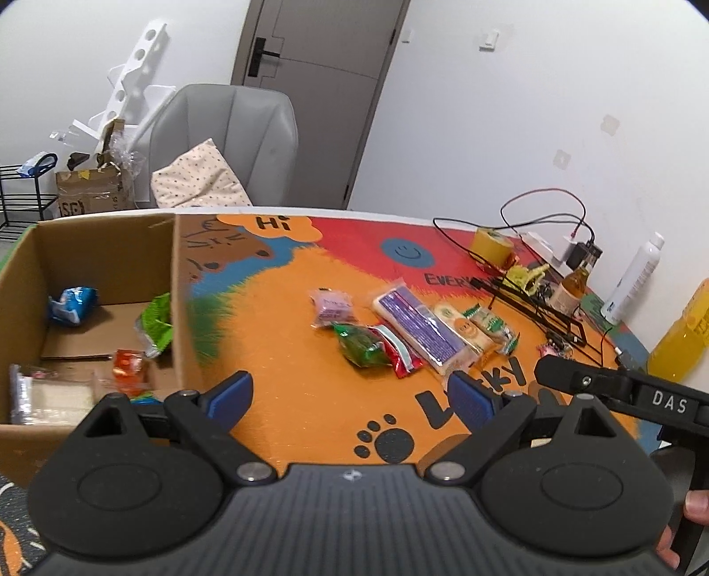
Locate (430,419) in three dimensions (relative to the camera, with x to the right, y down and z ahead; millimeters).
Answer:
(74, 115, 288)

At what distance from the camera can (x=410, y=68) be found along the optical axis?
57.60 inches

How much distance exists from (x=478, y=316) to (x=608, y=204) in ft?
2.137

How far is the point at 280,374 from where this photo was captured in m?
0.287

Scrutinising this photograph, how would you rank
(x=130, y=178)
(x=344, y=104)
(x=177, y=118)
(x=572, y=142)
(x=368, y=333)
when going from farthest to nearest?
(x=344, y=104), (x=130, y=178), (x=177, y=118), (x=572, y=142), (x=368, y=333)

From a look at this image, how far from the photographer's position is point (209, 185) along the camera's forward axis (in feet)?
2.943

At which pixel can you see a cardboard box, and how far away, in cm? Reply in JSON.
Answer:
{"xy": [111, 249], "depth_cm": 24.6}

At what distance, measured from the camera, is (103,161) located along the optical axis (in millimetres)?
1218

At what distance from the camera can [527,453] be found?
0.060m

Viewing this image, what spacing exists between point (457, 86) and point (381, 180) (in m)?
0.740

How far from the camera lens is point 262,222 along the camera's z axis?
19.61 inches

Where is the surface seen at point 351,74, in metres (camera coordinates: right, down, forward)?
(0.001, -1.311, 1.636)

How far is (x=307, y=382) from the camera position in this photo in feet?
0.948

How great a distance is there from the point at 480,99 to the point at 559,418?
1.351 metres

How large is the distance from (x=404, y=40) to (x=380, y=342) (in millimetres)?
1946

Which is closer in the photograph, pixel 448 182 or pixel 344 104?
pixel 448 182

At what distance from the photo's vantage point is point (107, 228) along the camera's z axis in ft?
0.772

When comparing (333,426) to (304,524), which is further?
(333,426)
